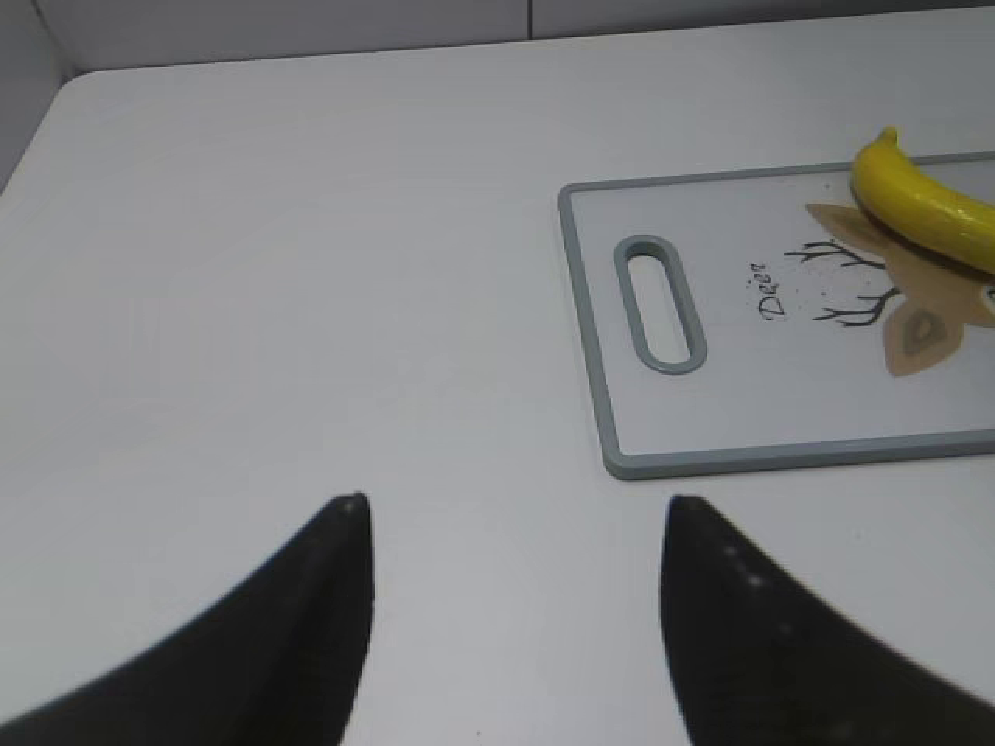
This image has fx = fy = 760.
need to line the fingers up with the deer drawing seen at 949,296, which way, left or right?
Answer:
I'd say right.
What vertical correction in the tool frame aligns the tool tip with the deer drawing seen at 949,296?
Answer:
Move 5.3 centimeters down.
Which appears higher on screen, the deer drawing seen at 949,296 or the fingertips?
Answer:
The deer drawing seen at 949,296 is higher in the 2D image.
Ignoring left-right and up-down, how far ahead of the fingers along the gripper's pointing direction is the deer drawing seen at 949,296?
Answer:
32.5 centimeters forward.
